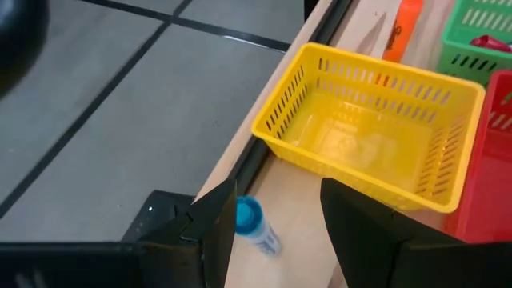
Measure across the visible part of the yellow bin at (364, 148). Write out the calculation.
Real size ≈ 15.3 cm
Opposite edges: (265, 103), (470, 154)
Size in the image = √((470 - 265)² + (154 - 103)²) = 211 px
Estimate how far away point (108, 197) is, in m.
1.26
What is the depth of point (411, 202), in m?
0.17
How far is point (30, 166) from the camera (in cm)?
143.7
